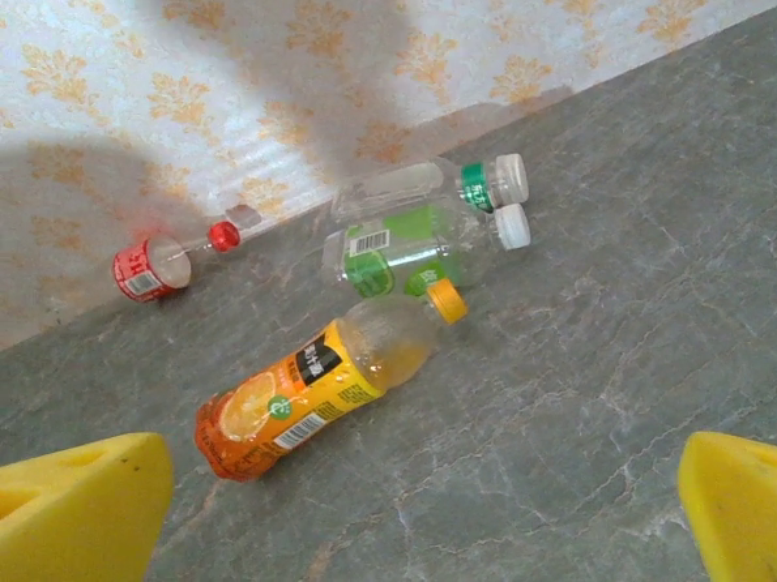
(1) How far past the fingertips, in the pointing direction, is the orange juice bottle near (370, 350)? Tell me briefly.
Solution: Around 8.1 in to go.
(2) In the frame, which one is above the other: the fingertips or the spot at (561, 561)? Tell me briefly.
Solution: The fingertips appear above the spot at (561, 561) in the frame.
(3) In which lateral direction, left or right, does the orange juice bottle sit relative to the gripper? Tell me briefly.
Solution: Left for the orange juice bottle.
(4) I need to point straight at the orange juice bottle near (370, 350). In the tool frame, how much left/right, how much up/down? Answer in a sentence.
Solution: The gripper should go 1.4 in left and 4.9 in down.
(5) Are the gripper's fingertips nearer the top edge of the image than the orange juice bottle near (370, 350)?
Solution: No.
